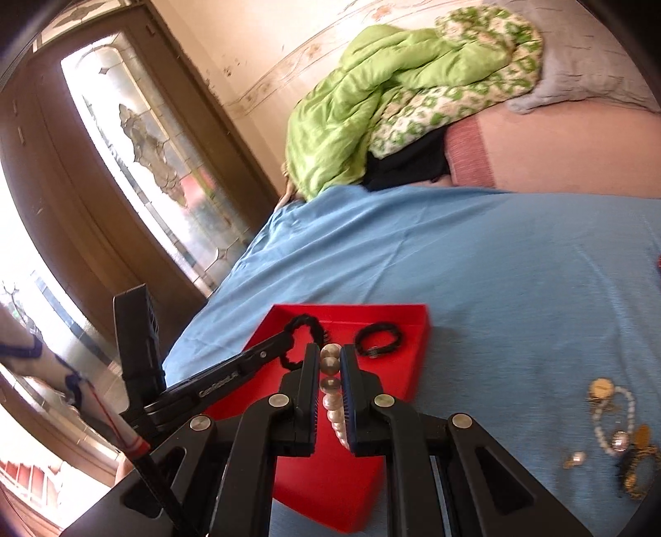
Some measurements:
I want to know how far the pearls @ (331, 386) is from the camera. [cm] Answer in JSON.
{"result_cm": 11.6}
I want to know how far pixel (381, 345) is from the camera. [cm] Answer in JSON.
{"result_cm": 28.6}
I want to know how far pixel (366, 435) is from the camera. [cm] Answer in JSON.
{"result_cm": 6.6}
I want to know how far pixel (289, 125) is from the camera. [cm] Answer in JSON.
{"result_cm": 71.5}
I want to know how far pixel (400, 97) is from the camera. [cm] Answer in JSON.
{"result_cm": 48.8}
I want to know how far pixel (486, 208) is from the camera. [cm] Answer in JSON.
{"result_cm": 38.7}
